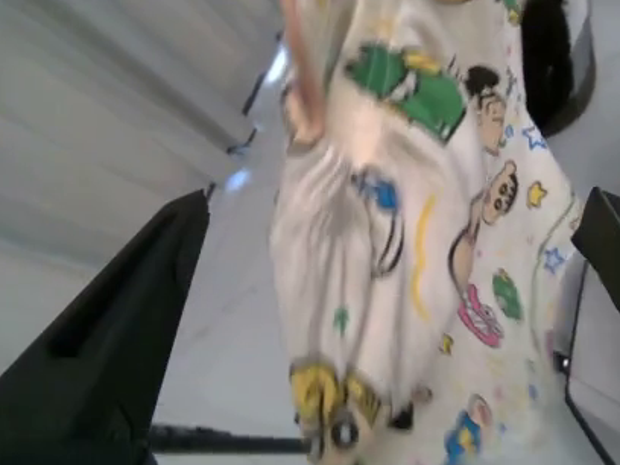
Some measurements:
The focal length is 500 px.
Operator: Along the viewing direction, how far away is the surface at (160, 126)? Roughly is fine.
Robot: ~1.3 meters
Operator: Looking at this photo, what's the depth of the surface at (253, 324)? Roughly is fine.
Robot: ~1.4 meters
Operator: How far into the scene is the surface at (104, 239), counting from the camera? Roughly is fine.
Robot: ~1.2 meters
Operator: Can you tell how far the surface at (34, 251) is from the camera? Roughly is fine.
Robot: ~1.1 meters
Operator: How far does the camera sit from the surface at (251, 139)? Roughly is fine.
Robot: ~1.7 meters
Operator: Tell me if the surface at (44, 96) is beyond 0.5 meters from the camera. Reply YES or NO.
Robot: YES
